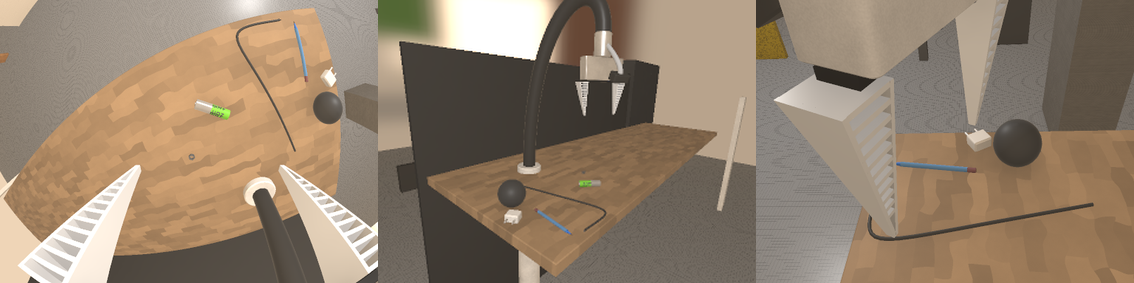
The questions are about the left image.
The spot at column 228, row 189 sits 16.3 inches from the camera.
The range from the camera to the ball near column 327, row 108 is 9.7 inches.
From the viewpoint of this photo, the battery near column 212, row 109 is 12.3 inches away.
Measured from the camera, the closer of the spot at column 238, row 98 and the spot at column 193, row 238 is the spot at column 238, row 98.
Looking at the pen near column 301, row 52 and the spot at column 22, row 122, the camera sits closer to the pen near column 301, row 52.
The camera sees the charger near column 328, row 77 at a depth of 10.2 inches.
